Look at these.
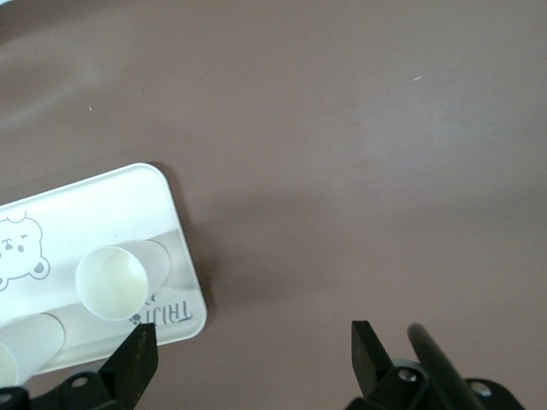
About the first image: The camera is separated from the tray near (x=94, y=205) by 40.8 cm.
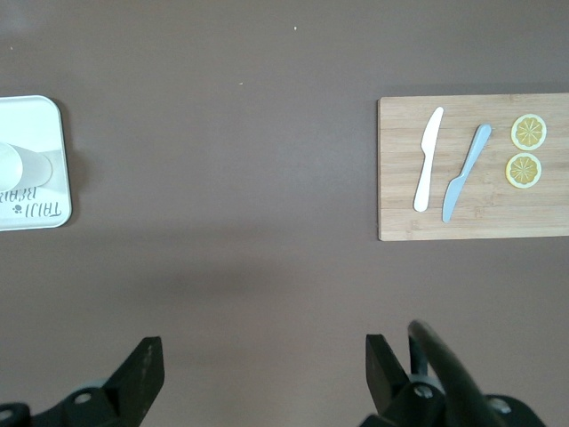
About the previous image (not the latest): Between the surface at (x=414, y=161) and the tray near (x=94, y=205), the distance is 38.6 cm.
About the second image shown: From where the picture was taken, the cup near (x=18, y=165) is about 52.3 cm away.
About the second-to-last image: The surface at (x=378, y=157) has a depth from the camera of 37.3 cm.
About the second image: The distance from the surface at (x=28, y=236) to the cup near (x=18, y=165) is 13.7 cm.
